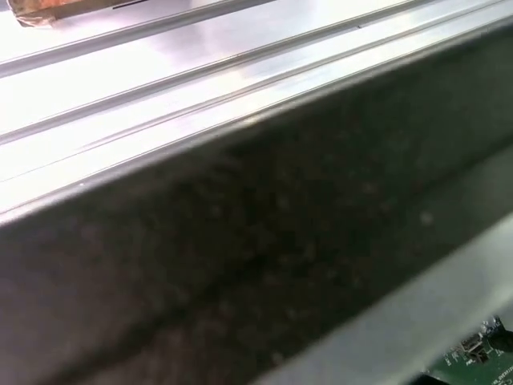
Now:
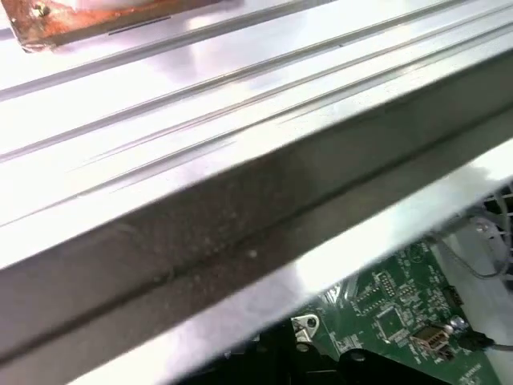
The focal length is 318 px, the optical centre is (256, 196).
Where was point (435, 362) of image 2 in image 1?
[466, 363]
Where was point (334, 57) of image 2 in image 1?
[352, 39]
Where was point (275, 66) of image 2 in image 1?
[290, 47]
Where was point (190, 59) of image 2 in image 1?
[196, 39]
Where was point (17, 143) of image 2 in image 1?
[11, 124]
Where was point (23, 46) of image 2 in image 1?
[19, 18]
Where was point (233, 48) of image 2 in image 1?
[246, 27]
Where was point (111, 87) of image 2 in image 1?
[114, 65]
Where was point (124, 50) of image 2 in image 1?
[129, 26]
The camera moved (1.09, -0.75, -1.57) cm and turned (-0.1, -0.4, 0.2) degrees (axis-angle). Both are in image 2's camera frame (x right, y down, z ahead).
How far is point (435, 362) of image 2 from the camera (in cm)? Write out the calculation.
In image 1: (466, 363)
Lens distortion: small
With the camera's turn undone = (466, 363) rotated by (0.1, 0.4, -0.2) degrees = (470, 362)
Disparity in x = 470 − 435 = 35 px
Pixels from centre = 470 − 256 = 214 px
Depth = (focal length × move right − pixels from centre × move ahead) ÷ disparity = (318 × 1.09 − 214 × (-1.57)) ÷ 35 = (346.62 − (-335.98)) ÷ 35 = 682.6 ÷ 35 = 19.5 cm
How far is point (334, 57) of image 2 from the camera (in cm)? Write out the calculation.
In image 1: (352, 39)
Lens distortion: small
With the camera's turn undone = (352, 39) rotated by (0.1, 0.4, -0.2) degrees = (354, 38)
Disparity in x = 354 − 334 = 20 px
Pixels from centre = 354 − 256 = 98 px
Depth = (focal length × move right − pixels from centre × move ahead) ÷ disparity = (318 × 1.09 − 98 × (-1.57)) ÷ 20 = (346.62 − (-153.86)) ÷ 20 = 500.48 ÷ 20 = 25.0 cm
